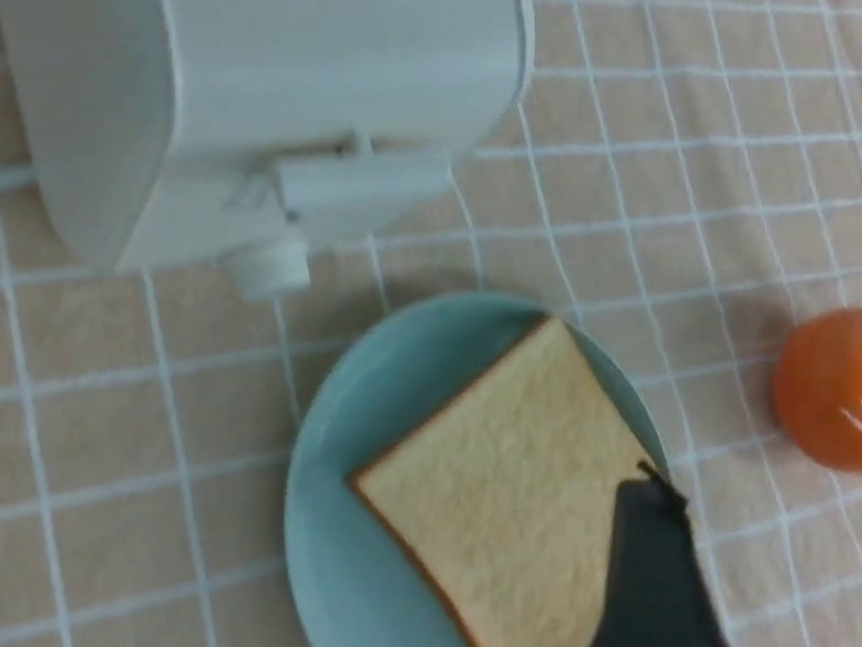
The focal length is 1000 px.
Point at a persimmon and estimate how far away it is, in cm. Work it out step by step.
Position in the image: (853, 375)
Edge pixels: (855, 308), (855, 471)
Size in the image = 471 - 308 = 163 px
Real size ~ 7.9 cm
Distance from the camera = focal length * real size / size in the image = 1000 * 7.9 / 163 = 48.5 cm
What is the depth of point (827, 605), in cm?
50.0
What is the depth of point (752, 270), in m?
0.531
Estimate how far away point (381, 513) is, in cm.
38.3
